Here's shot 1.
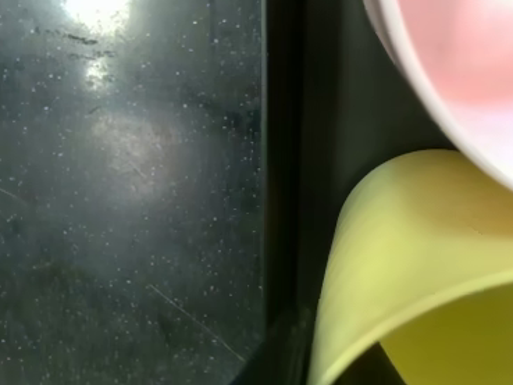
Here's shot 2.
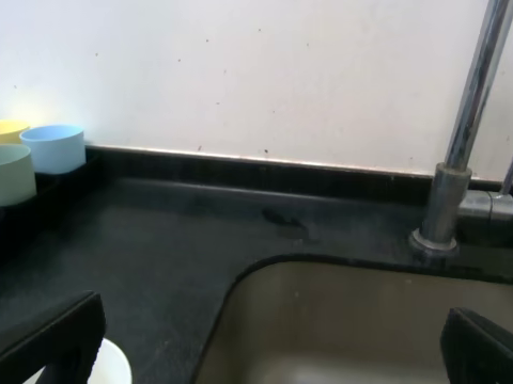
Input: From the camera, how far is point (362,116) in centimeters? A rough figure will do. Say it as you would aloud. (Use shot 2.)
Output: Forty-six centimetres.
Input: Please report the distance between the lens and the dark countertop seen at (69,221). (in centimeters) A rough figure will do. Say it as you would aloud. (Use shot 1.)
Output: Fifteen centimetres.
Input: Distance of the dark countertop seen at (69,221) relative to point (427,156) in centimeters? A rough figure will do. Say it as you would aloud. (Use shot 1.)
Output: Eleven centimetres.
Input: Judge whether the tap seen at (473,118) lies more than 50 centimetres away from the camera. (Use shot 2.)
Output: No.
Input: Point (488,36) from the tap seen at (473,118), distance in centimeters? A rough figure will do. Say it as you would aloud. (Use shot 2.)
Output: Seven centimetres.
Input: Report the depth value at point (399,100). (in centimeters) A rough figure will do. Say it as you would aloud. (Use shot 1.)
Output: Thirteen centimetres.
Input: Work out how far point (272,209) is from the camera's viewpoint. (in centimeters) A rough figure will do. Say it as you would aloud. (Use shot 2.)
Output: Forty-eight centimetres.
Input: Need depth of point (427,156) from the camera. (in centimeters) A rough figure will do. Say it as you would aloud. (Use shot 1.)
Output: Thirteen centimetres.
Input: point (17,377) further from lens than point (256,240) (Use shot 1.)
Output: Yes.
